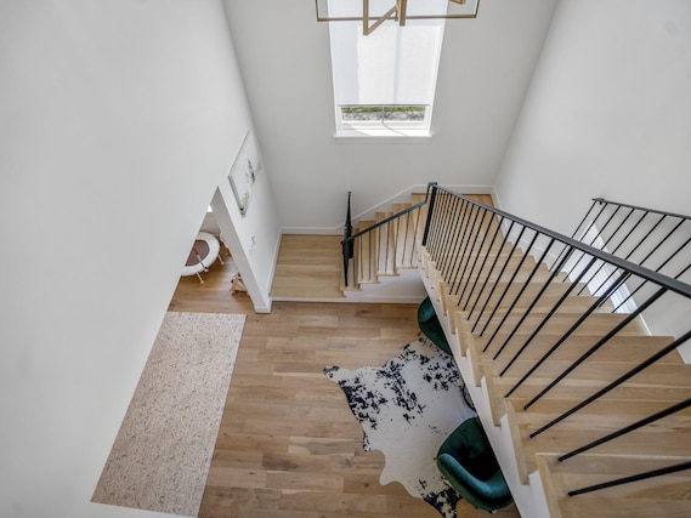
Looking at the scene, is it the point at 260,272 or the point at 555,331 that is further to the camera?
the point at 260,272

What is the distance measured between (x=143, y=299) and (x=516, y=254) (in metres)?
3.45

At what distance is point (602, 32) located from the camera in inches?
102

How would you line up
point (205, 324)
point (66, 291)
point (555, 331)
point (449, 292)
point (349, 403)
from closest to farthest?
point (66, 291), point (555, 331), point (449, 292), point (349, 403), point (205, 324)

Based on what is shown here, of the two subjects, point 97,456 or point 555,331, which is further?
point 555,331

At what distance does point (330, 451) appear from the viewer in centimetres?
336

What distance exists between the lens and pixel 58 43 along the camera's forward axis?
58.9 inches

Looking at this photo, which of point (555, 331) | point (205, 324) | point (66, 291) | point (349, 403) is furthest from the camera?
point (205, 324)

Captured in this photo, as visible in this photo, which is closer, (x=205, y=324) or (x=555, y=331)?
(x=555, y=331)

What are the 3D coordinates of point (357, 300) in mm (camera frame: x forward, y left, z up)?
(4517, -162, -528)

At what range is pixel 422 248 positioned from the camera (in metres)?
3.65

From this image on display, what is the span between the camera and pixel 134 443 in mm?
3490

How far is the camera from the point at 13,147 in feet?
4.34

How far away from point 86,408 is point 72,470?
0.27 metres

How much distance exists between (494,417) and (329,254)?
3589 millimetres

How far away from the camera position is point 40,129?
4.66 ft

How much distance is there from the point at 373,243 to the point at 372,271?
19.8 inches

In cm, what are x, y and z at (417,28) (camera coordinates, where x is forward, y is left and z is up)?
(348, -71, 227)

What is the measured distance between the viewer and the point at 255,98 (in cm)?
390

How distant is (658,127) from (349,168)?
3.11 meters

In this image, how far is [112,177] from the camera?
1777 millimetres

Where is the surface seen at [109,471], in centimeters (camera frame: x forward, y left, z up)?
(335, 218, -197)

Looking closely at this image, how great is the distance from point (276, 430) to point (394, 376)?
1.32 metres
